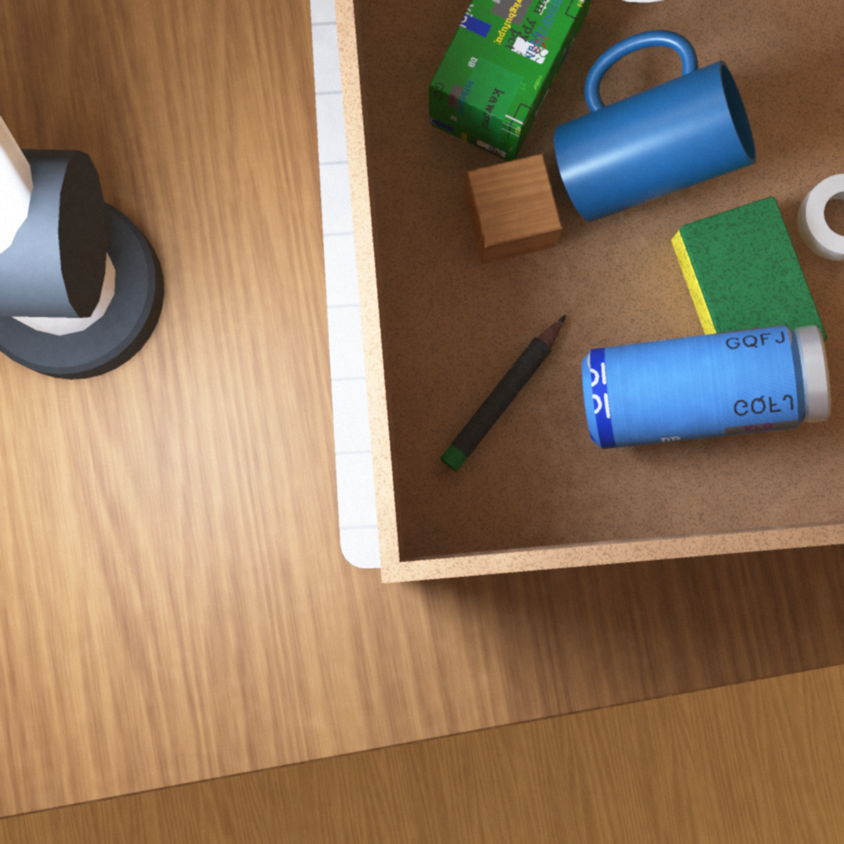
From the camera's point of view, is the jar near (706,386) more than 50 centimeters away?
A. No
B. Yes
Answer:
B
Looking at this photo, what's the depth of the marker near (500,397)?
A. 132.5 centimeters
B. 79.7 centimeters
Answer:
B
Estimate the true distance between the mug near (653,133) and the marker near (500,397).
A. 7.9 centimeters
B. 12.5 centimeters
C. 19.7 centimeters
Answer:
C
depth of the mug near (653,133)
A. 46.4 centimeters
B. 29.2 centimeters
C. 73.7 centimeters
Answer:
C
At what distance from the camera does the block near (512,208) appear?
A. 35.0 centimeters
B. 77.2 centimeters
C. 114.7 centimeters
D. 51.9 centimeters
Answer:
B
